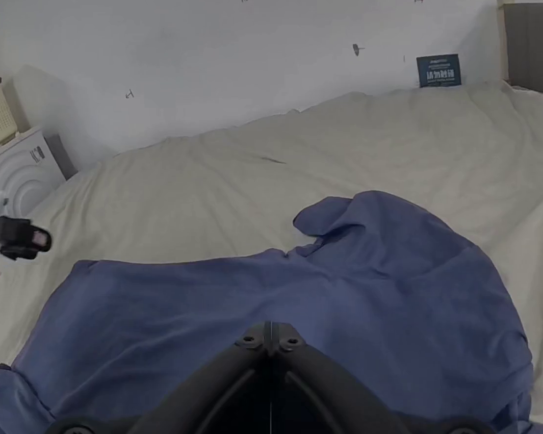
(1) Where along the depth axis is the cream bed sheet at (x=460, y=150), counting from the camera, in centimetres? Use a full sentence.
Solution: Relative to the camera, the cream bed sheet at (x=460, y=150) sits at a depth of 41.9 centimeters.
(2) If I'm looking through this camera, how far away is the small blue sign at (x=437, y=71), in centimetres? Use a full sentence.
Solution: The camera's distance to the small blue sign at (x=437, y=71) comes out to 82.3 centimeters.
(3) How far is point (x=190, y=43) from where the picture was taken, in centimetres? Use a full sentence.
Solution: The camera is separated from point (x=190, y=43) by 91.8 centimeters.
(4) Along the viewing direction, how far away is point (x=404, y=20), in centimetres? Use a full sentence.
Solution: In this image, the depth of point (x=404, y=20) is roughly 74.6 centimeters.
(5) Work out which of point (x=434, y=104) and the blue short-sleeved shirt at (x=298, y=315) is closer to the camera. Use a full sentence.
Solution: Of the two, point (x=434, y=104) and the blue short-sleeved shirt at (x=298, y=315), the one nearest the camera is the blue short-sleeved shirt at (x=298, y=315).
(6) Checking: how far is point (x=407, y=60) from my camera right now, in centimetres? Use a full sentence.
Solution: From the viewpoint of this photo, point (x=407, y=60) is 82.9 centimeters away.
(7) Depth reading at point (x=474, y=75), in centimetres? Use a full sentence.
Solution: The depth of point (x=474, y=75) is 78.9 centimeters.
